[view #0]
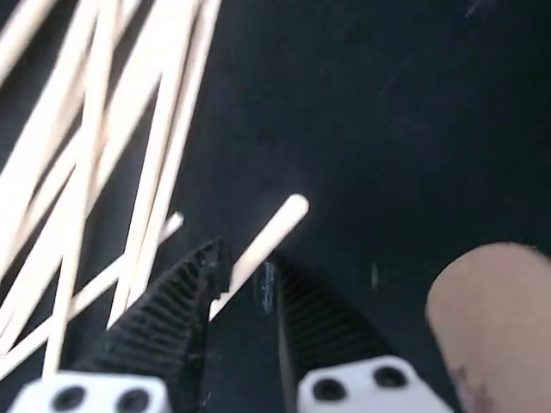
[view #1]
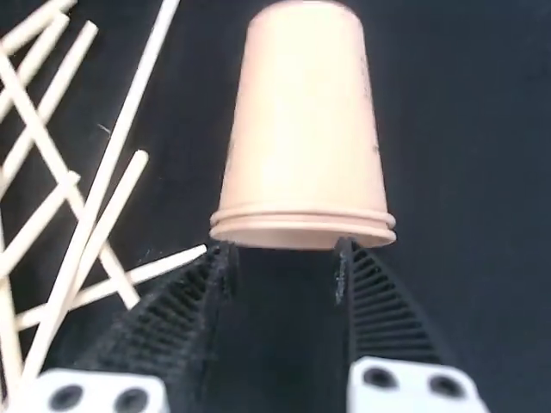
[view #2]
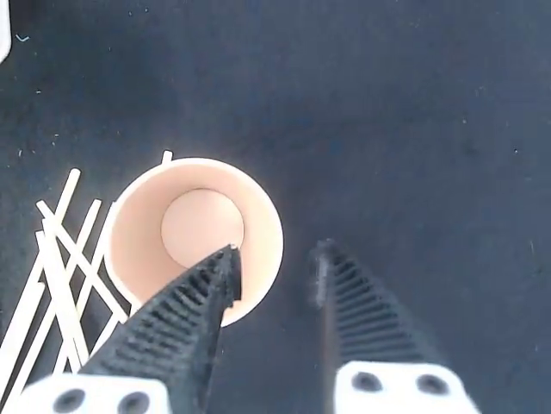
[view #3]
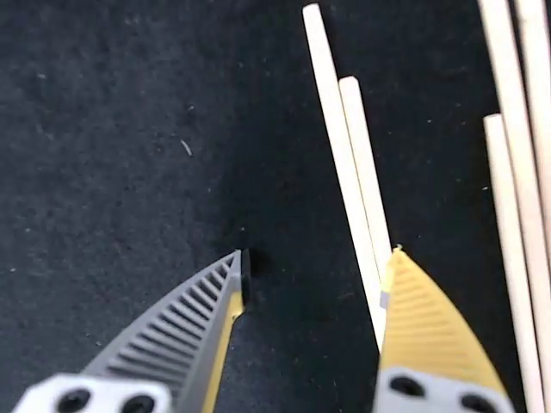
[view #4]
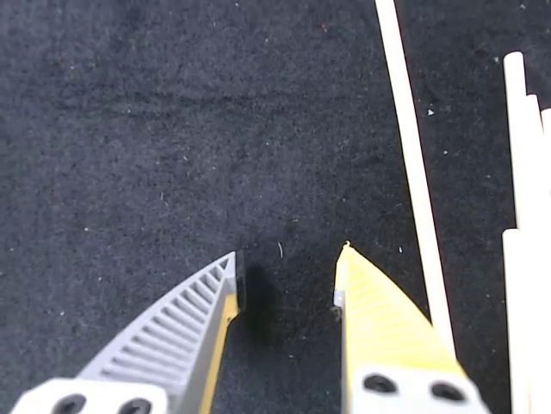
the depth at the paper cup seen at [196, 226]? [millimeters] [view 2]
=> Approximately 268mm.
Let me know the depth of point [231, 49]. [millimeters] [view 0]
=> 129mm from the camera.
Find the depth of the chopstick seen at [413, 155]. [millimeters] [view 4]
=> Around 141mm.
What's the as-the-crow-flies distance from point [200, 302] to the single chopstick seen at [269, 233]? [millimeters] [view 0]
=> 56mm
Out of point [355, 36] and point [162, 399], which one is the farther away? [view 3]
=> Point [355, 36] sits farther back.
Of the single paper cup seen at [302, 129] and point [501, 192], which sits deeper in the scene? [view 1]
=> Point [501, 192] is further away.
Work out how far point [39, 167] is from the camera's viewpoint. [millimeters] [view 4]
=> It's roughly 138mm from the lens.
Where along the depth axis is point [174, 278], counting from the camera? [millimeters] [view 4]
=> I'd say 135mm.
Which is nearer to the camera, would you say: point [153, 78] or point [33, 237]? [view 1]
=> Point [33, 237], it seems.
